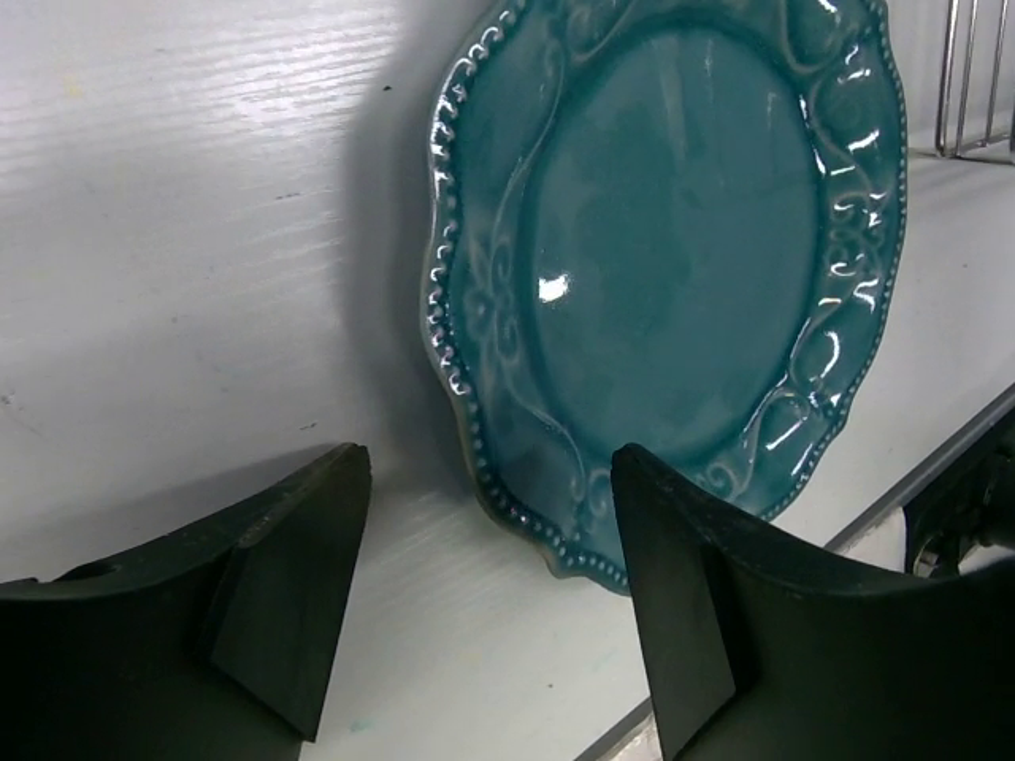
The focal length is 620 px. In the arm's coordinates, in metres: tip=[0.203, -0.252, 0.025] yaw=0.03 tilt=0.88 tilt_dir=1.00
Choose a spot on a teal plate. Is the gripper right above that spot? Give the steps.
Teal plate: pixel (671, 175)
Where the gripper would land: (487, 457)
Offset right in the picture ≈ 0.069 m
Offset up in the picture ≈ 0.071 m
Picture right, in the arm's axes = (cos(yaw), sin(yaw)) = (cos(0.03), sin(0.03)) = (1.000, 0.030)
Picture up, in the arm's axes = (-sin(yaw), cos(yaw)) = (-0.030, 1.000)
Move = offset right × picture right + offset up × picture up = 0.069 × (1.000, 0.030) + 0.071 × (-0.030, 1.000) = (0.067, 0.073) m
New position = tip + move = (0.203, -0.252) + (0.067, 0.073) = (0.270, -0.179) m
Length of the move = √(0.067² + 0.073²) = 0.099 m
Lined up (within 0.02 m)? 0.099 ≥ 0.02, so no
